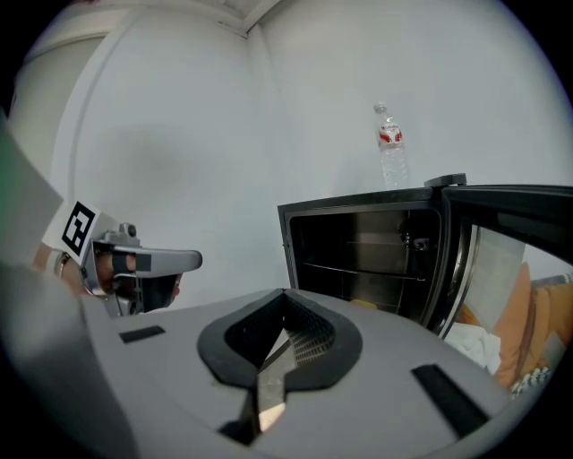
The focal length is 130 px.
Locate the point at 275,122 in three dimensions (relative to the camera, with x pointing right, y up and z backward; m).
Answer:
(-0.070, 0.634, -0.704)

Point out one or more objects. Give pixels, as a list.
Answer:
- container [360,302]

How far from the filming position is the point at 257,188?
69.6cm

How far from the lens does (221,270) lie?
561mm

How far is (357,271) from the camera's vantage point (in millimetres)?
297

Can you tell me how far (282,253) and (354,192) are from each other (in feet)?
1.73

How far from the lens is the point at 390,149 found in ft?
0.79

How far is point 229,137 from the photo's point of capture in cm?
57.2

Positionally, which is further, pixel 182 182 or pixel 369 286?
pixel 369 286

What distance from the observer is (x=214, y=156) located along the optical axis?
1.730 ft

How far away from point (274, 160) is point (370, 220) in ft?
2.03

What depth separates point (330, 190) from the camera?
2.012 feet

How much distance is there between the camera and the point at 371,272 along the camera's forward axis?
0.28 meters

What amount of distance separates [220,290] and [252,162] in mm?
656

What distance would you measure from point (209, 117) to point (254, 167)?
0.34 m

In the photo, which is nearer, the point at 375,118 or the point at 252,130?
the point at 375,118

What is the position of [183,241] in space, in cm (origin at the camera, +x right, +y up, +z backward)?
(-40.0, -5.9, -45.0)

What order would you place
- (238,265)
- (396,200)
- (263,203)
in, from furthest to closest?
(263,203), (238,265), (396,200)
